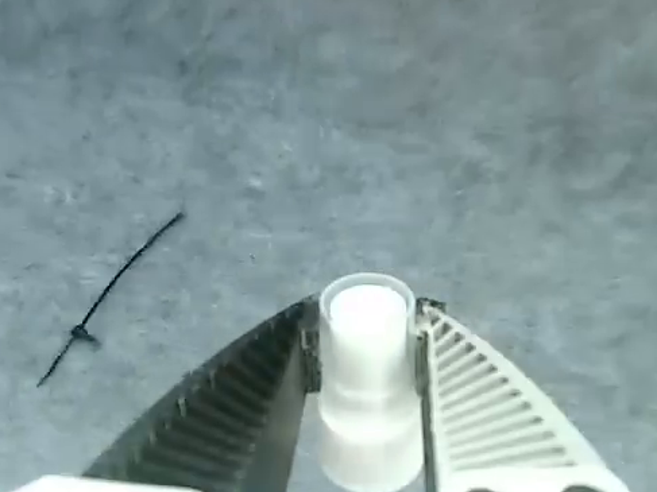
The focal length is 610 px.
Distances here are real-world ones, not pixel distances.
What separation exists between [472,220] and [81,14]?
0.19 m

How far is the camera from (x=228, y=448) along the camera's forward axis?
90mm

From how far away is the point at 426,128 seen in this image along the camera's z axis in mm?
241

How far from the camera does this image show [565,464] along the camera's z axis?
82mm

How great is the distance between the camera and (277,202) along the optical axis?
25.8 centimetres

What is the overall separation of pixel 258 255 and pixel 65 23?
13.2cm

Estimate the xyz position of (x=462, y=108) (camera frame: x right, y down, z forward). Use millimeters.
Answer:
(53, -54, 237)

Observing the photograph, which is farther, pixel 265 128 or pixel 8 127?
pixel 8 127

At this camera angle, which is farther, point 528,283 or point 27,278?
point 27,278

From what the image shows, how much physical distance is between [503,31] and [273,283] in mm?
138

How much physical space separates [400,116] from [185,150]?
93mm

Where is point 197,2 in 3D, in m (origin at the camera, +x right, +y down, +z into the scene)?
(-0.054, -0.102, 0.252)

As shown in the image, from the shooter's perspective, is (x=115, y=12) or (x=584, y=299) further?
(x=115, y=12)

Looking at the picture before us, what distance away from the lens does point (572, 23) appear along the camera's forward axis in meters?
0.22

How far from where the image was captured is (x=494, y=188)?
23.9 centimetres

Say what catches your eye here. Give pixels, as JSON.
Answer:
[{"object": "black cable tie", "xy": [80, 333]}]

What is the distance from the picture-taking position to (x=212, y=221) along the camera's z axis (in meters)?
0.27

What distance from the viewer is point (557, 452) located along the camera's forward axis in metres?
0.09
